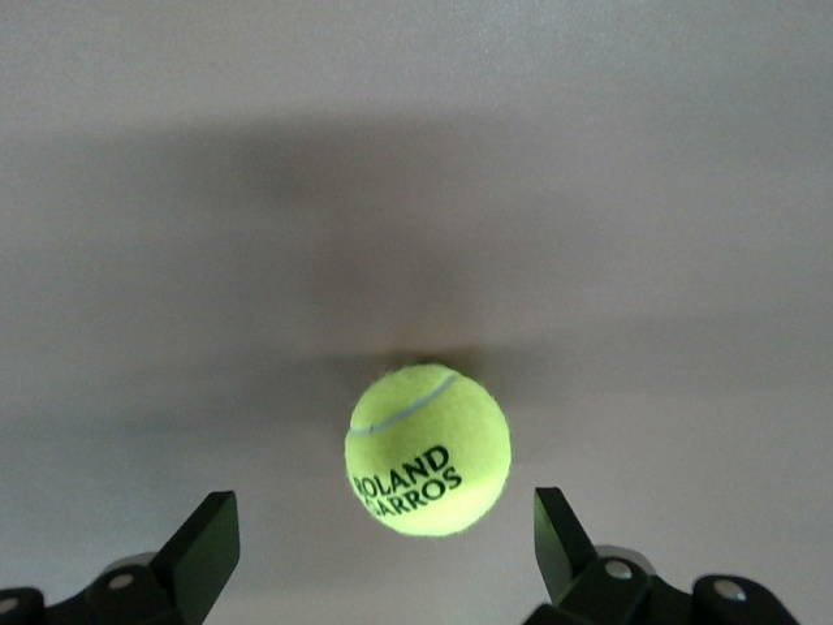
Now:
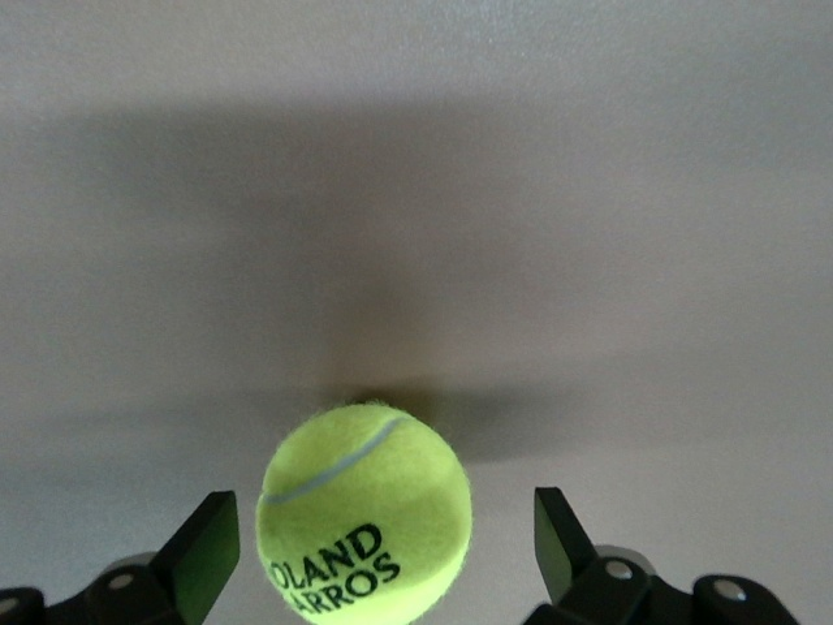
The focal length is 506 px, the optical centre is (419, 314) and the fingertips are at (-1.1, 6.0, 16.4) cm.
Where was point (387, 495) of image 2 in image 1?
[452, 426]
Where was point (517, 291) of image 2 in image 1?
[540, 270]
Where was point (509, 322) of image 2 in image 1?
[535, 297]
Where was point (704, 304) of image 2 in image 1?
[695, 279]
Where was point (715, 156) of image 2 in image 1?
[704, 159]
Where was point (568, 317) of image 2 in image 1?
[582, 292]
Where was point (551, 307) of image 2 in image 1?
[568, 285]
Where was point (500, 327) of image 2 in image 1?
[528, 301]
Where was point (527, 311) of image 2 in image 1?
[549, 288]
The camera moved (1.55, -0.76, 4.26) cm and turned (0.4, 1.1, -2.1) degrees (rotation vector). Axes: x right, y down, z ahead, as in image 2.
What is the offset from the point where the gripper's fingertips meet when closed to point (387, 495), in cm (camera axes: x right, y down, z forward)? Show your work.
Same point in image 1: (452, 426)
Lens distortion: small
Without the rotation = (452, 426) rotated by (-0.4, -1.1, 2.1) degrees = (438, 431)
Disparity in y = 431 - 495 = -64 px
Pixels from centre = 431 - 314 = 117 px
Depth = (focal length · move down - pixels from centre · move ahead) / disparity = (506 · (-0.76) - 117 · 4.26) / (-64) = (-384.56 - 498.42) / (-64) = -882.98 / (-64) = 13.8 cm
Right of the camera = (x - centre x) · depth / focal length = (387 - 419) · 13.8 / 506 = -0.9 cm
Down from the camera = (y - centre y) · depth / focal length = (495 - 314) · 13.8 / 506 = 4.9 cm
From the fingertips = (right, down, depth) - fingertips = (-0.9, 4.9, 13.8) - (-1.1, 6.0, 16.4) = (0.2, -1.1, -2.6) cm
Between the fingers? maybe
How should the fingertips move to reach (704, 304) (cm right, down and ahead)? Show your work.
Same point in image 1: (695, 279)
Lens distortion: small
Without the rotation = (695, 279) rotated by (-0.4, -1.1, 2.1) degrees = (683, 293)
Disparity in x = 683 - 704 = -21 px
Pixels from centre = 683 - 419 = 264 px
Depth = (focal length · move right - pixels from centre · move ahead) / disparity = (506 · 1.55 - 264 · 4.26) / (-21) = (784.3 - 1124.64) / (-21) = -340.34 / (-21) = 16.2 cm
Right of the camera = (x - centre x) · depth / focal length = (704 - 419) · 16.2 / 506 = 9.1 cm
Down from the camera = (y - centre y) · depth / focal length = (304 - 314) · 16.2 / 506 = -0.3 cm
From the fingertips = (right, down, depth) - fingertips = (9.1, -0.3, 16.2) - (-1.1, 6.0, 16.4) = (10.2, -6.3, -0.2) cm
Between the fingers? no
